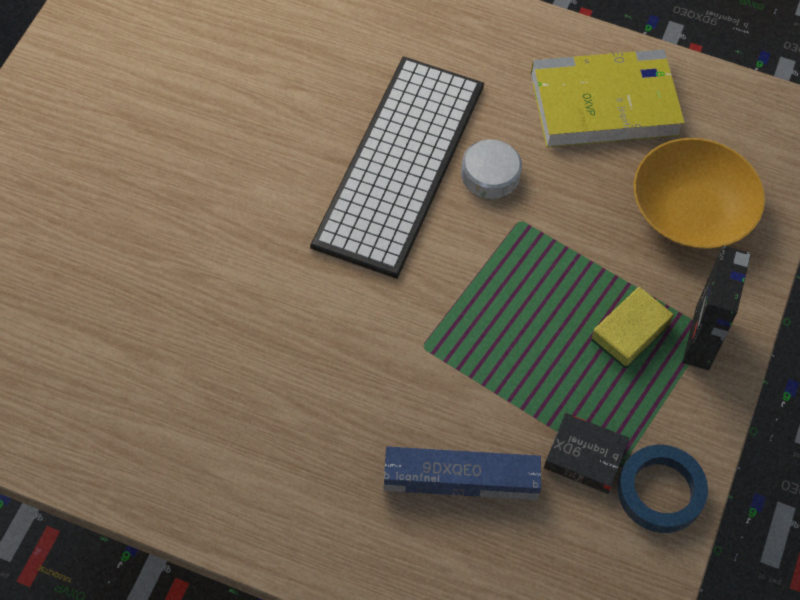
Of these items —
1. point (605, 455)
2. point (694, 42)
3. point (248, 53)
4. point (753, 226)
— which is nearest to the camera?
point (605, 455)

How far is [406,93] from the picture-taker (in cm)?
215.3

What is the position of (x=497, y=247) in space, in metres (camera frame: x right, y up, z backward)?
(0.136, 0.073, -2.048)

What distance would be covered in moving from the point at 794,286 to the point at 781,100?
0.845 meters

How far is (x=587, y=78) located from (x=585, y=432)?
22.39 inches

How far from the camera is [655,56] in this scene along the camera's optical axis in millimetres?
2184

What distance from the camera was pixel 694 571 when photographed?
5.990 ft

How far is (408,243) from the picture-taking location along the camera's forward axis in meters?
2.030

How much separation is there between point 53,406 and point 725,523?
1.348 meters

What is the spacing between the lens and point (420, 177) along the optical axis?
6.840ft

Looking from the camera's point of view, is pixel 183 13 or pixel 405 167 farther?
pixel 183 13

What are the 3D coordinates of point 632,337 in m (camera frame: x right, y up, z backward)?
(0.309, -0.050, -1.950)

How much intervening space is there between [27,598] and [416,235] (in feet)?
3.507

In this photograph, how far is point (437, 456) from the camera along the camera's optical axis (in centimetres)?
184.8

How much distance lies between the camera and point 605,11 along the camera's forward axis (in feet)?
10.813

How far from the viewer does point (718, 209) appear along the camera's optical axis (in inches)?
82.17

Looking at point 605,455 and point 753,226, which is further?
point 753,226
